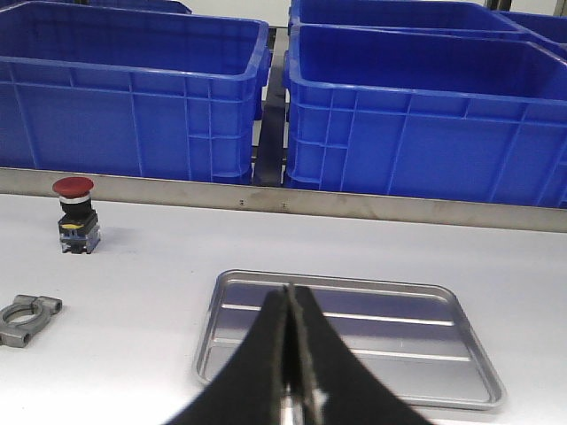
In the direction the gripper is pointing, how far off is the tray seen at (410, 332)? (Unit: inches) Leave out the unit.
9.0
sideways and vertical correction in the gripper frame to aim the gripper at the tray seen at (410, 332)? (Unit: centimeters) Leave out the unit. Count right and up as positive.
(11.1, -17.6)
